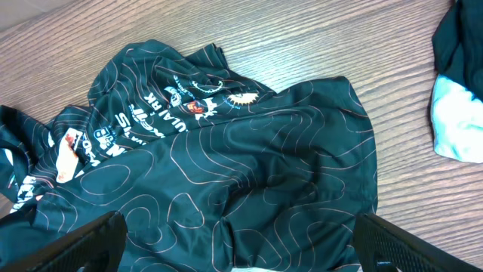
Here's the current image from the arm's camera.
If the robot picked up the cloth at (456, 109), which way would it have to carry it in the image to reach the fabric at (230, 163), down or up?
down
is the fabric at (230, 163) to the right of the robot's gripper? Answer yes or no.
no
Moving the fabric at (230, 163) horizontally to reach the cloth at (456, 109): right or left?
right
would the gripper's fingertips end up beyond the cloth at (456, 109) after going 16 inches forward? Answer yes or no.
yes
